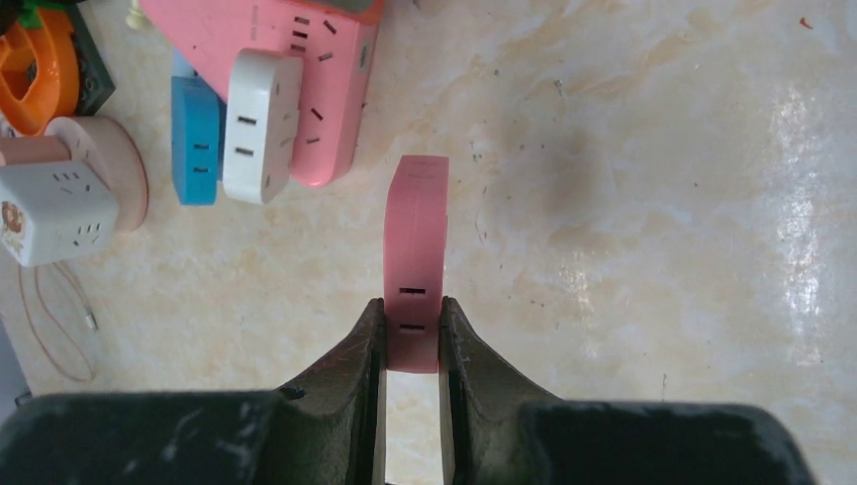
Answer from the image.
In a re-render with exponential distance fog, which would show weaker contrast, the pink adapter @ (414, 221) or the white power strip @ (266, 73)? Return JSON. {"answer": "the white power strip"}
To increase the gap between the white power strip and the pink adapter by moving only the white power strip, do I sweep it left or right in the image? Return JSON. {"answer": "left"}
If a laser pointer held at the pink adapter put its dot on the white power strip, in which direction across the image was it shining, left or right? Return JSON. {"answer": "left"}
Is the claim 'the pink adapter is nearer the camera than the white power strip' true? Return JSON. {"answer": "yes"}
